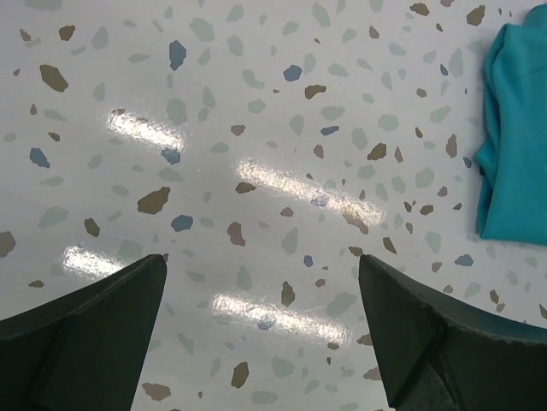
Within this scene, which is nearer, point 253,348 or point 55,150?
point 55,150

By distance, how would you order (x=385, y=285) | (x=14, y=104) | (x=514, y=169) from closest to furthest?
(x=385, y=285)
(x=14, y=104)
(x=514, y=169)

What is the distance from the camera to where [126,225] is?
23.7cm

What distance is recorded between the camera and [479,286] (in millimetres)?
303

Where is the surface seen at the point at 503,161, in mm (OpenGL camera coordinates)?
(193, 40, -284)

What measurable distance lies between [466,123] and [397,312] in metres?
0.261

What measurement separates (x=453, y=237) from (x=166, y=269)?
25.3cm

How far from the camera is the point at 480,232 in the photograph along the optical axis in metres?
0.299

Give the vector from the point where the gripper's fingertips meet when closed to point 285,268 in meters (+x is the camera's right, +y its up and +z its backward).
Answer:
(0.014, -0.023, -0.115)

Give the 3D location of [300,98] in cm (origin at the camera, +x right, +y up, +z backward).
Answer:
(1.7, 8.8, -26.5)

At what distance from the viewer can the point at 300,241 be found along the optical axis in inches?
10.45

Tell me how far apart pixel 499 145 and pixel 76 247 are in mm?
350

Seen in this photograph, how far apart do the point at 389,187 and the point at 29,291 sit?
28.0 cm

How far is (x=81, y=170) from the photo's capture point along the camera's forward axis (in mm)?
230

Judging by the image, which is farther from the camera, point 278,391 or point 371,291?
point 278,391

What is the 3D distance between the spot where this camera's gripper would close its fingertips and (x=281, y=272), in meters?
0.117

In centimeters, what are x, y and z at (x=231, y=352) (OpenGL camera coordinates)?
(-3.7, -11.0, -25.3)

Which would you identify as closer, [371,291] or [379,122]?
[371,291]

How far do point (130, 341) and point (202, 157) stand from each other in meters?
0.159

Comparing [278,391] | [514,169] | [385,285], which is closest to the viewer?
[385,285]

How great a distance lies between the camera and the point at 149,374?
9.47 inches

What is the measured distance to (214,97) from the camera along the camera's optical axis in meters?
0.250

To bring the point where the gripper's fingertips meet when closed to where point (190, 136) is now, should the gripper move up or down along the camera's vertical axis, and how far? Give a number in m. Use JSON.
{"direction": "up", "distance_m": 0.077}

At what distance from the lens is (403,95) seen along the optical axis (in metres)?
0.285

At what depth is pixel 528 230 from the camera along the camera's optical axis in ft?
0.934

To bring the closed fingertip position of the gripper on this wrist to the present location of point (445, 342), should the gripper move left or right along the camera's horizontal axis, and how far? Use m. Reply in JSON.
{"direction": "right", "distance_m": 0.045}

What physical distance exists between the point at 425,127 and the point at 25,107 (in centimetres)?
30.7
